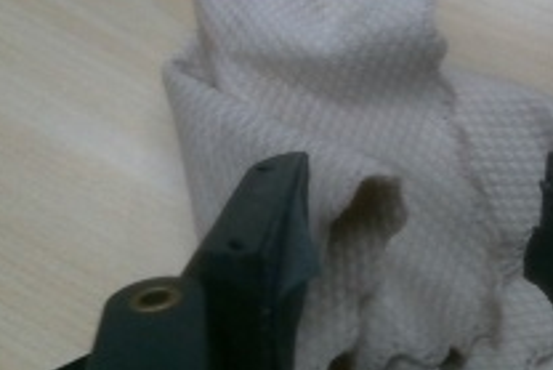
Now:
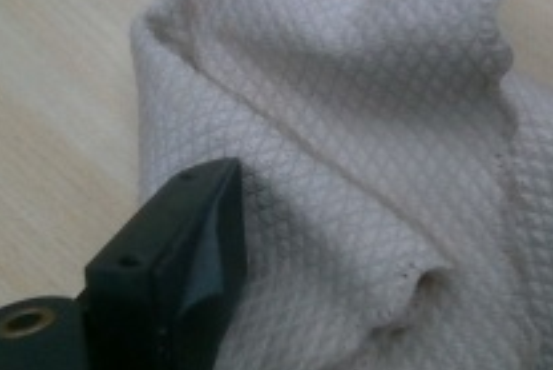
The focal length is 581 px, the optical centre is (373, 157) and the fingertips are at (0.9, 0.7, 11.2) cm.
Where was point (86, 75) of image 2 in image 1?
[123, 121]
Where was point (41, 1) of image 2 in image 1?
[72, 72]
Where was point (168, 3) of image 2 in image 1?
[188, 51]
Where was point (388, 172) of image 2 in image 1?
[369, 139]
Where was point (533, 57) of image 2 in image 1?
[458, 56]
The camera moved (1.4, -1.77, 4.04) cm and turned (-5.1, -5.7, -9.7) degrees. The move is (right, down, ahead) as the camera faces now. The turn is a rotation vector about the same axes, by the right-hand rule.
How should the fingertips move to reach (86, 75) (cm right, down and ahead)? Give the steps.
Same point in image 1: (123, 121)
Lens distortion: small
With the camera's turn undone = (123, 121) rotated by (5.1, 5.7, 9.7) degrees = (200, 35)
Disparity in x = 200 - 86 = 114 px
Pixels from centre = 200 - 373 = -173 px
Depth = (focal length × move right - pixels from centre × move ahead) / disparity = (581 × 1.4 - (-173) × 4.04) / 114 = (813.4 - (-698.92)) / 114 = 1512.32 / 114 = 13.3 cm
Right of the camera = (x - centre x) × depth / focal length = (86 - 373) × 13.3 / 581 = -6.6 cm
Down from the camera = (y - centre y) × depth / focal length = (75 - 157) × 13.3 / 581 = -1.9 cm
Offset = (right, down, depth) - fingertips = (-6.6, -1.9, 13.3) - (0.9, 0.7, 11.2) = (-7.5, -2.6, 2.1) cm
Is that point where the fingertips would close? no
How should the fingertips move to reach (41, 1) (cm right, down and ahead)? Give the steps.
Same point in image 1: (72, 72)
Lens distortion: small
With the camera's turn undone = (72, 72) rotated by (5.1, 5.7, 9.7) degrees = (159, -20)
Disparity in x = 159 - 41 = 118 px
Pixels from centre = 159 - 373 = -214 px
Depth = (focal length × move right - pixels from centre × move ahead) / disparity = (581 × 1.4 - (-214) × 4.04) / 118 = (813.4 - (-864.56)) / 118 = 1677.96 / 118 = 14.2 cm
Right of the camera = (x - centre x) × depth / focal length = (41 - 373) × 14.2 / 581 = -8.1 cm
Down from the camera = (y - centre y) × depth / focal length = (1 - 157) × 14.2 / 581 = -3.8 cm
Offset = (right, down, depth) - fingertips = (-8.1, -3.8, 14.2) - (0.9, 0.7, 11.2) = (-9.0, -4.5, 3.0) cm
Is that point where the fingertips would close? no
